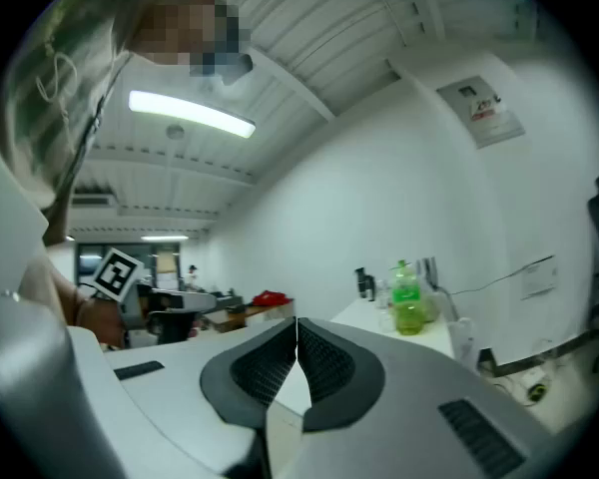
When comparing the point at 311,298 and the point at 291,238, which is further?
the point at 291,238

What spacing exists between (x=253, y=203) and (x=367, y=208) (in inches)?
78.26

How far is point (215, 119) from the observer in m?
1.07

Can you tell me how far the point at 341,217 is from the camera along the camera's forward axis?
147.7 cm

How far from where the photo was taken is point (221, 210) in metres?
3.63

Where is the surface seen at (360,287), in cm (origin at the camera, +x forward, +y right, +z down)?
(116.2, 50.9, 39.8)

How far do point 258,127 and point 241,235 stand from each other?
1.94m

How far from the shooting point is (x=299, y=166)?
1.88 meters

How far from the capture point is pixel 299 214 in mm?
1853

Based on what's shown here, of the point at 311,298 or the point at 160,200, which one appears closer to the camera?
the point at 311,298

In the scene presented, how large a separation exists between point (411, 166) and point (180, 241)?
229.92 inches

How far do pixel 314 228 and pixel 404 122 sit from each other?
140.2 cm

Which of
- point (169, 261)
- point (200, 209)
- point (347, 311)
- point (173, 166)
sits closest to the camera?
point (347, 311)

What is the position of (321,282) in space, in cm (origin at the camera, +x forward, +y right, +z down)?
(162.2, 25.1, 48.2)

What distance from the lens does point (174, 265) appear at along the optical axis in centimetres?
396.2

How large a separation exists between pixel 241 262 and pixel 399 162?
292.3 cm

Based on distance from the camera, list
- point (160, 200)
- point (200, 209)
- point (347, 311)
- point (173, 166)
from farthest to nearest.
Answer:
point (200, 209)
point (160, 200)
point (173, 166)
point (347, 311)

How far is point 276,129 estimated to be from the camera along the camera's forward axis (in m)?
1.73

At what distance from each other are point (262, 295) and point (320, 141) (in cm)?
211.1

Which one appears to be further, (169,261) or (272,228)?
(169,261)

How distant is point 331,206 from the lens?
1.55 meters

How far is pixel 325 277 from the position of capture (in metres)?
1.59

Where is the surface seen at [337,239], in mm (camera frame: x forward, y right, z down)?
(1503, 390, 4)
